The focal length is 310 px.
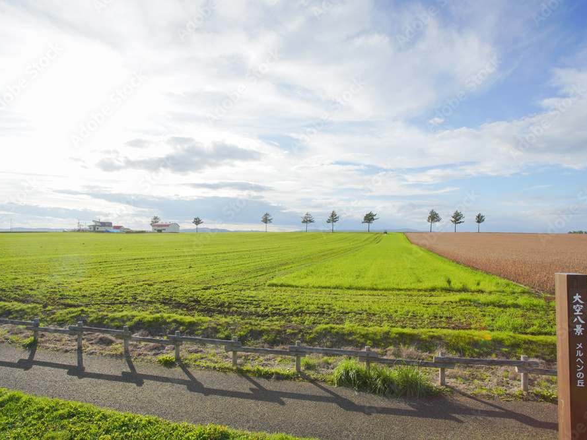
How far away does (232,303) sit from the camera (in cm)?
1938

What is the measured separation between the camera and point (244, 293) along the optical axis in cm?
2219

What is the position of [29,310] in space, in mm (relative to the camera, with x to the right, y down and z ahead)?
(-15079, 5194, 17105)

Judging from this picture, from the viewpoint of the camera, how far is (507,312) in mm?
18440

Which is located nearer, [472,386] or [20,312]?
[472,386]

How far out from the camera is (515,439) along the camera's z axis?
23.8 ft

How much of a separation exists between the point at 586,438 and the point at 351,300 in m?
14.9

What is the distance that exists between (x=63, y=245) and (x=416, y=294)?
6559 centimetres

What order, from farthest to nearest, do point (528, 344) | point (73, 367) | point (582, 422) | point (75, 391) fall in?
point (528, 344)
point (73, 367)
point (75, 391)
point (582, 422)

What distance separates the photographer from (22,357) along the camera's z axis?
35.1 feet

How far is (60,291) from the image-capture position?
2169cm

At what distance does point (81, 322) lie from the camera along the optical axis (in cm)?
1134

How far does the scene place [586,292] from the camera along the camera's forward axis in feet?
18.7

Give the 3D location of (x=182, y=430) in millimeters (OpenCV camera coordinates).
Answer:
(-2519, 4782, 6911)

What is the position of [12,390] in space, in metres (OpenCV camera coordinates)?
(-7.74, 4.72, 8.23)

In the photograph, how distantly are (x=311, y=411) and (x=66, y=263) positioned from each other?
127 feet

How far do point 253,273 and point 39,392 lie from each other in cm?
2271

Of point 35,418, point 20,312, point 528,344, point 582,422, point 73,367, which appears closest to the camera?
point 582,422

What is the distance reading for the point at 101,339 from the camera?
12.7 meters

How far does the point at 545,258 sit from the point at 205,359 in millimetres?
47329

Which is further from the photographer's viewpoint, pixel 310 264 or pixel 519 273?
pixel 310 264

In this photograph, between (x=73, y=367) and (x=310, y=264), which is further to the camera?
(x=310, y=264)

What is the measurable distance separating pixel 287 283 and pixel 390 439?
18974 millimetres
